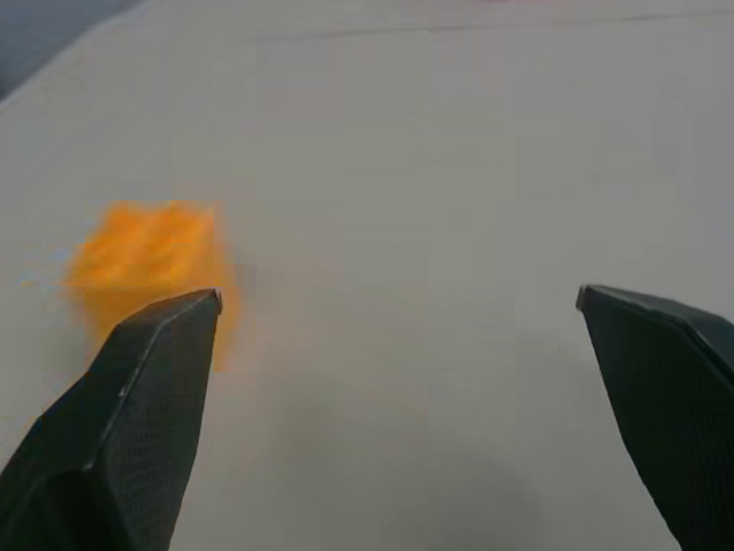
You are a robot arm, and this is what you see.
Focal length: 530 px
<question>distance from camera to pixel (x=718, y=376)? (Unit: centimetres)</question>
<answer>6.6 cm.</answer>
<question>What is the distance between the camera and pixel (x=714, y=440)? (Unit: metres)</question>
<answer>0.067 m.</answer>
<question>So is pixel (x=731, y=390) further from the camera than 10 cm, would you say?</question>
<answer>No.</answer>
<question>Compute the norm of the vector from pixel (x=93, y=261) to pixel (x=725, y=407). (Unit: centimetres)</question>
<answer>12.9 cm.</answer>
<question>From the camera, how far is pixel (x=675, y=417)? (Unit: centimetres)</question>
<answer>7.3 cm.</answer>
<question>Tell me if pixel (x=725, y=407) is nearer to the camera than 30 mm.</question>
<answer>No.</answer>
